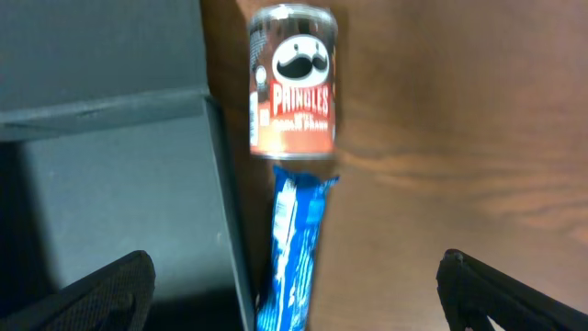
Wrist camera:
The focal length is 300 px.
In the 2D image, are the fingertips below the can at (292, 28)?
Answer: yes
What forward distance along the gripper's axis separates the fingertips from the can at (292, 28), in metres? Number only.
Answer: 0.148
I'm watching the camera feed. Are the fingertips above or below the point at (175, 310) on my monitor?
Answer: above
